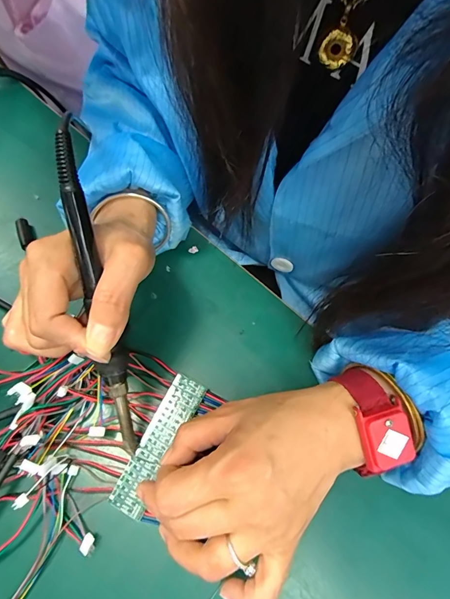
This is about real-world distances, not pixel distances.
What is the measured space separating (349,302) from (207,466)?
6.00 inches

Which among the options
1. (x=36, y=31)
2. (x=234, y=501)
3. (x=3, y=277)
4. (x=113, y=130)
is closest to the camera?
(x=234, y=501)

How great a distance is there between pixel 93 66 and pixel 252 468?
1.274 ft

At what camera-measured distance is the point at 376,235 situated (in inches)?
9.00

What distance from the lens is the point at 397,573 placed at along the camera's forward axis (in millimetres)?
234

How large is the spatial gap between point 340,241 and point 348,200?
0.037 meters

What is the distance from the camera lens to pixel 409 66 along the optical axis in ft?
0.488

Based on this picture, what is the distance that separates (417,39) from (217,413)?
21.8 cm

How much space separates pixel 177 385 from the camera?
0.895 feet

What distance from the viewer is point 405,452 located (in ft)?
0.693

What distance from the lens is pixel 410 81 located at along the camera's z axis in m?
0.152

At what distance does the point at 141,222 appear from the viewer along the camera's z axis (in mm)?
264

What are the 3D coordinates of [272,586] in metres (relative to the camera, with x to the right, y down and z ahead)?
(0.026, 0.155, 0.200)

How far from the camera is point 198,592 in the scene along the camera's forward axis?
0.225 meters

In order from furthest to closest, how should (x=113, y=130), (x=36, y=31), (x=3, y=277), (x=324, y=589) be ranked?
(x=36, y=31), (x=3, y=277), (x=113, y=130), (x=324, y=589)

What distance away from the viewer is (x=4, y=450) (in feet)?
0.817

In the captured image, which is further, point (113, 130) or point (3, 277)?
point (3, 277)

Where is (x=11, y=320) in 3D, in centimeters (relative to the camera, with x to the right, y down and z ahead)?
(-13.2, 1.3, 22.3)

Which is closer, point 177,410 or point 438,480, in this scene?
point 438,480

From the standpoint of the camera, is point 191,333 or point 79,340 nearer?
point 79,340

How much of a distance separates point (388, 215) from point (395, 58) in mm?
86

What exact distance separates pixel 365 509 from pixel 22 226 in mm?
365

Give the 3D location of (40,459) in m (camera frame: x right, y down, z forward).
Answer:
(-0.127, 0.110, 0.251)
